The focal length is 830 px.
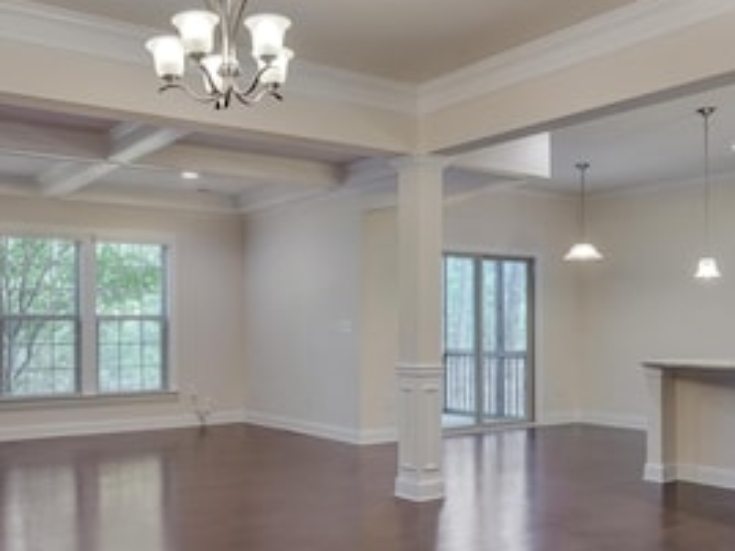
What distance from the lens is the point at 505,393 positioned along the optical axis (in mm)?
9466

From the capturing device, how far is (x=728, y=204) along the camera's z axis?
29.0 feet

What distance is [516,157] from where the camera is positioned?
6.82 metres

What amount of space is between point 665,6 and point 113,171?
16.6 feet

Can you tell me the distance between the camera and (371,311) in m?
8.26

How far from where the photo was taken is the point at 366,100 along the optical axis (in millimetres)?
5283

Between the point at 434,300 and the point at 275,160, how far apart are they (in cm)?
277

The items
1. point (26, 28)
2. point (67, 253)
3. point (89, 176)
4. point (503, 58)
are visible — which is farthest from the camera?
point (67, 253)

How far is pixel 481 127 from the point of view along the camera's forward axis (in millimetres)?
5125

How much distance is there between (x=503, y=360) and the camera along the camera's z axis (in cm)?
946

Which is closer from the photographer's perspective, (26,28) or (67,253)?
(26,28)

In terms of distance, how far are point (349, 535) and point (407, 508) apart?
775 mm

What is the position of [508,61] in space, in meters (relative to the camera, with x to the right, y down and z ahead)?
(0.77, -1.18, 4.87)

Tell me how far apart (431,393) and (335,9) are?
2534 millimetres

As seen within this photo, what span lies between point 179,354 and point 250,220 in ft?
5.90

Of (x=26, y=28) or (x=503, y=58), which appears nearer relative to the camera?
(x=26, y=28)

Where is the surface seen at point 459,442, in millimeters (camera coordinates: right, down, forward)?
(880, 1661, 8147)

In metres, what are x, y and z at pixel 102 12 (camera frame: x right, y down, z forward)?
(-1.28, -1.25, 4.03)

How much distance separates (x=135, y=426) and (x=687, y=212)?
6.34 m

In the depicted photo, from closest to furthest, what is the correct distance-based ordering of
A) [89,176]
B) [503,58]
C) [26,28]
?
[26,28]
[503,58]
[89,176]

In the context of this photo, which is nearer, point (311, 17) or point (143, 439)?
point (311, 17)

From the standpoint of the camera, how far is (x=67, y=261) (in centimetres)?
872

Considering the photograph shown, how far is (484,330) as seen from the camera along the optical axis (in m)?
9.36
